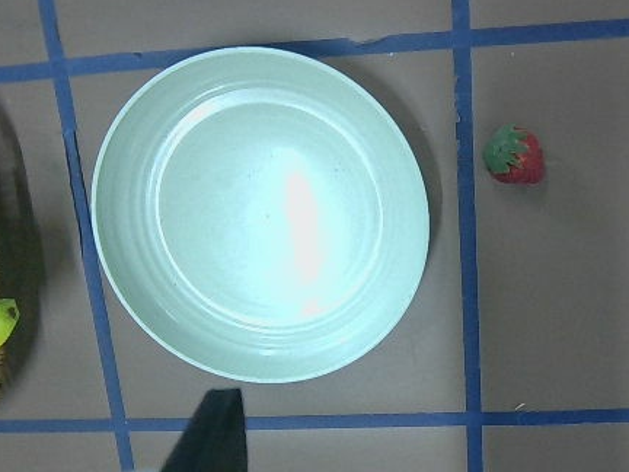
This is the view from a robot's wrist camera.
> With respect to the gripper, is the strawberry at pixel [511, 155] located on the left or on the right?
Right.
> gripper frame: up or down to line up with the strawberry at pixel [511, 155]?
Up.
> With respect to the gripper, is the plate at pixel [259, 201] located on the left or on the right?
Left.
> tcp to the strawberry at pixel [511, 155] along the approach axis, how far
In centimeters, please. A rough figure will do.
22 centimeters.
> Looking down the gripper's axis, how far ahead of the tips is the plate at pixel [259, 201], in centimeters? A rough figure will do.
25 centimeters.
